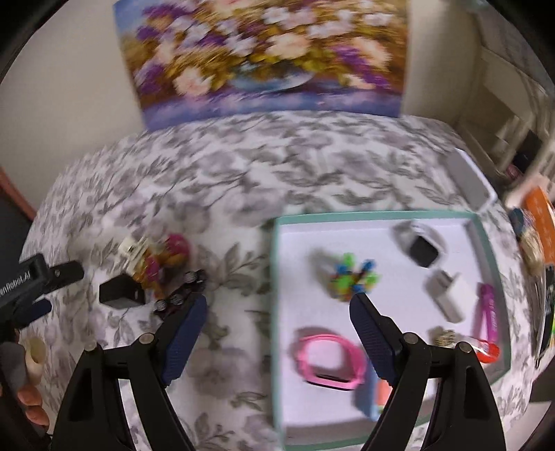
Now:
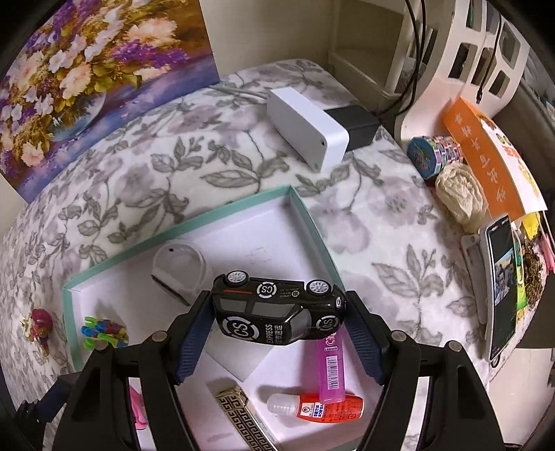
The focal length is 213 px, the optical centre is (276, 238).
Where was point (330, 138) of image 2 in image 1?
[492, 195]
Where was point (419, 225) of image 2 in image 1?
[514, 259]
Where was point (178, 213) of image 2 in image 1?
[405, 204]
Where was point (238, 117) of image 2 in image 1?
[426, 154]
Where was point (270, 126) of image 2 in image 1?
[446, 171]
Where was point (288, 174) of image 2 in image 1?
[462, 207]
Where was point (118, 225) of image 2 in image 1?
[345, 190]
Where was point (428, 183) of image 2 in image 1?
[517, 237]
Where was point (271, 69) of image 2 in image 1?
[430, 124]
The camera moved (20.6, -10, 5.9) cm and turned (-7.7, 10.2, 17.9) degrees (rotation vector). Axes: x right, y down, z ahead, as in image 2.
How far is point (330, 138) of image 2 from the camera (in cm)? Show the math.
Match in image 1: (492, 195)
Lens distortion: too large to triangulate
Depth ≈ 17.0 cm
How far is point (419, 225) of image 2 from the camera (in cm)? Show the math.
Match in image 1: (514, 259)
Lens distortion: too large to triangulate
Depth ≈ 19.0 cm
